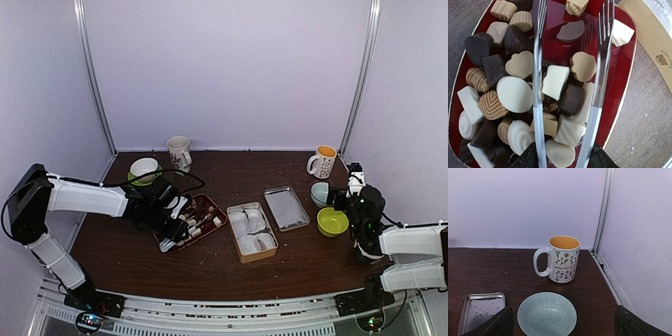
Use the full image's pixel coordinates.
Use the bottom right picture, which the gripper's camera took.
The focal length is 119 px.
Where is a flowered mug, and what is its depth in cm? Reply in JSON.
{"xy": [562, 259], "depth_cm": 29.5}
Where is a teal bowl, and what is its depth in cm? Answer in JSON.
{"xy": [546, 315], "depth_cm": 23.1}
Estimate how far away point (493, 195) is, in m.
0.403
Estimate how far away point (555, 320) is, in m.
0.223
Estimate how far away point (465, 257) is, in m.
0.398
